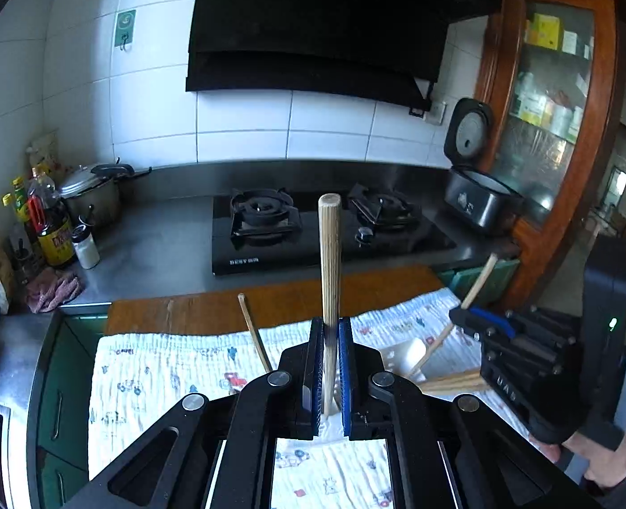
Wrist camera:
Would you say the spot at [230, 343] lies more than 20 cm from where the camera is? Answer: Yep
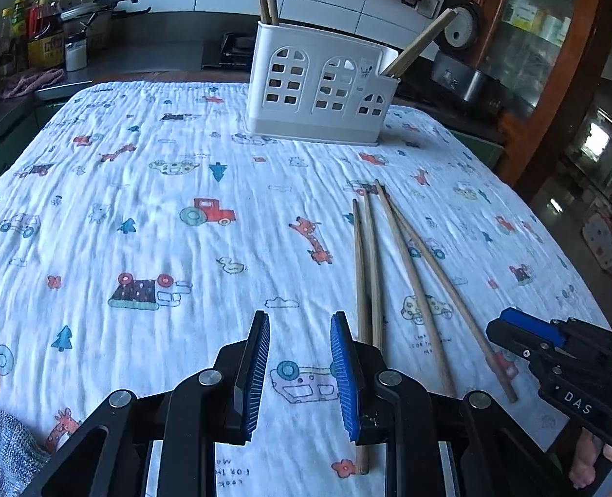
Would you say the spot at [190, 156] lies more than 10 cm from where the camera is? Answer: Yep
